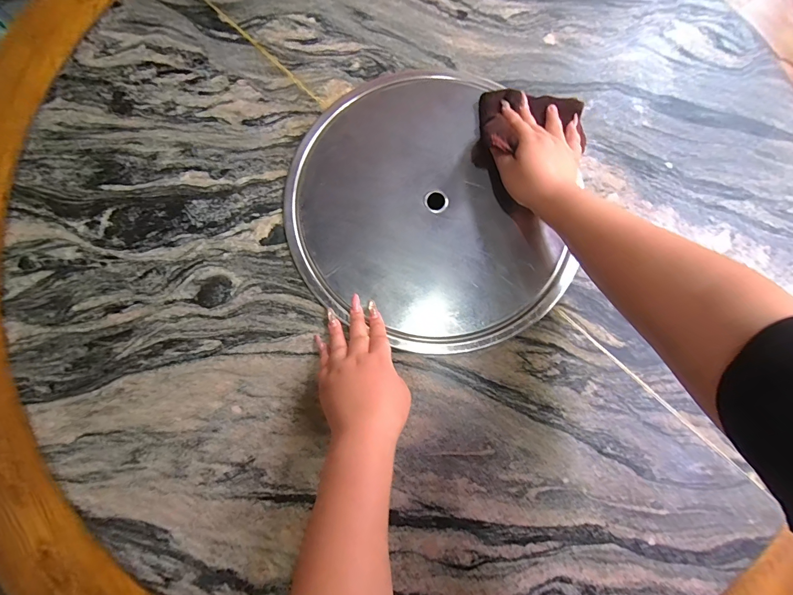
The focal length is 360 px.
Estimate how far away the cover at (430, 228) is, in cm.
47.1
